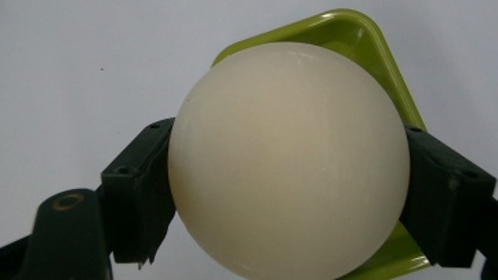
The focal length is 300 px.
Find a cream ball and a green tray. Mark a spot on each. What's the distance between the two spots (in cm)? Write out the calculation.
Cream ball: at (289, 156), depth ≈ 6.8 cm
Green tray: at (341, 29), depth ≈ 16.2 cm
Offset in the image plane ≈ 6.8 cm
Depth offset = 16.2 - 6.8 = 9.4 cm
Straight-line distance = √(offset in the image plane² + depth offset²) = √(6.8² + 9.4²) = 11.6 cm
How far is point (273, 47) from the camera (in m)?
0.076
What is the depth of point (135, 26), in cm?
20.7
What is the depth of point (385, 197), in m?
0.071
